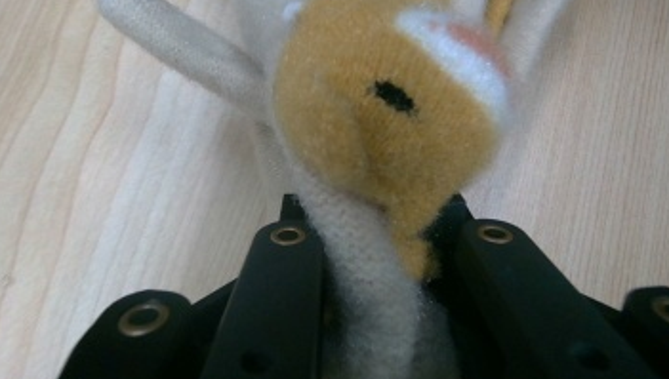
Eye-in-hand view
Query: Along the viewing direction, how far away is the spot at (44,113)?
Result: 15.5cm.
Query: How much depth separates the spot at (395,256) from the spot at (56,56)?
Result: 7.5cm.
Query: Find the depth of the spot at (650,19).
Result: 16.7cm.
